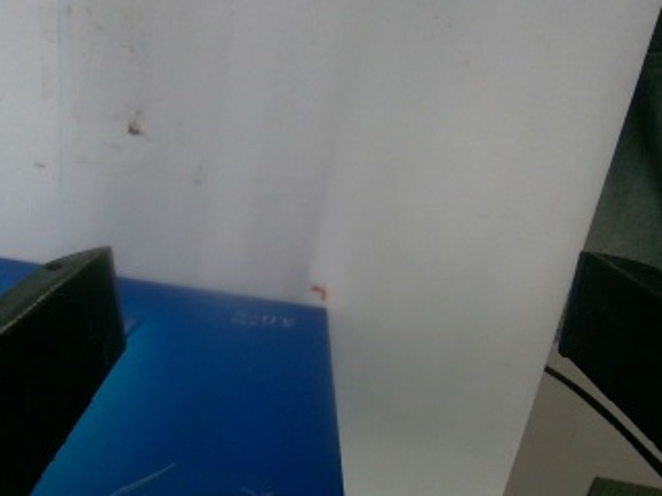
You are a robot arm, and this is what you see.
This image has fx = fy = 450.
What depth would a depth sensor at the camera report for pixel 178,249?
roughly 25.1 cm
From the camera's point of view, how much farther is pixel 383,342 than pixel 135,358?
roughly 9.7 cm
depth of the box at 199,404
roughly 15.9 cm
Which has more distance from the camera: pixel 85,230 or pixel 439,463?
pixel 439,463
